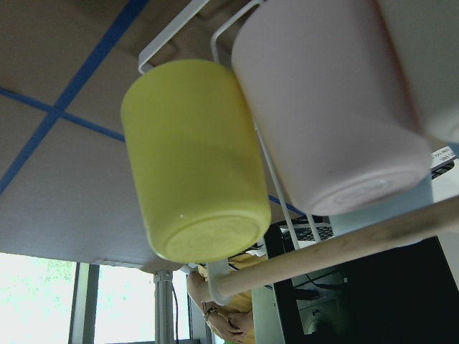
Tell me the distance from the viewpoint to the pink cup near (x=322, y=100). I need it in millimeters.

118 millimeters.

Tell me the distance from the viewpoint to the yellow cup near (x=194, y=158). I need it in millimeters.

141 millimeters.

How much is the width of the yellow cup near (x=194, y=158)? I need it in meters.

0.062 meters.

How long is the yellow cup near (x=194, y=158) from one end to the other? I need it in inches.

4.0 inches.

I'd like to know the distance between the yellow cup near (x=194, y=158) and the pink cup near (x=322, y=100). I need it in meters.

0.057 meters.

